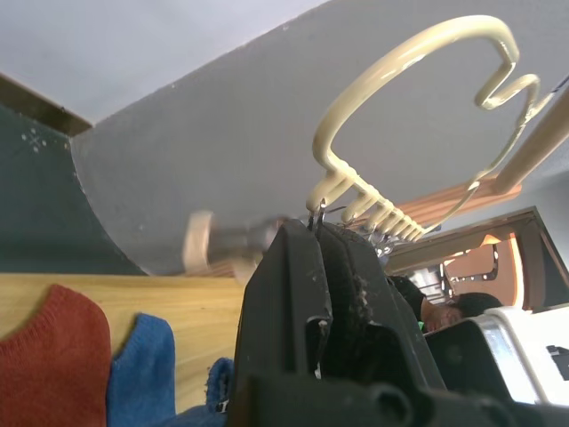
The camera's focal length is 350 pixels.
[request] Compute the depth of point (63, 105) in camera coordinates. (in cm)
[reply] 96.7
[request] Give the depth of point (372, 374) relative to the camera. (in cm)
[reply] 6.2
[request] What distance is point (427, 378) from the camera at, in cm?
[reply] 5.9
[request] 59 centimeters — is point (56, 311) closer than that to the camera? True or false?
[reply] True
